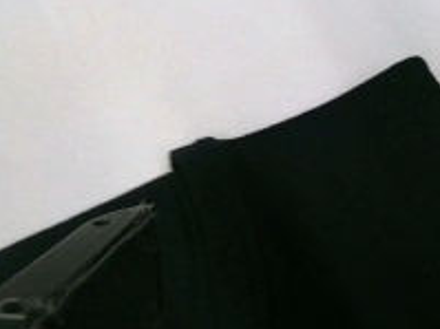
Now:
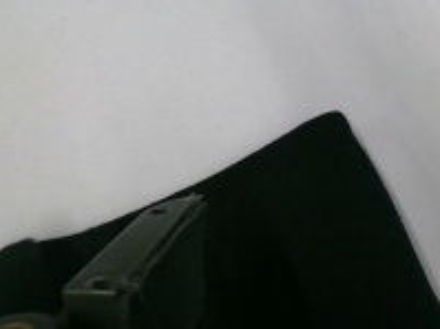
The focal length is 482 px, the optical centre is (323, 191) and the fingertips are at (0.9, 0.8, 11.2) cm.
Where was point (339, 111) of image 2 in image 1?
[419, 56]
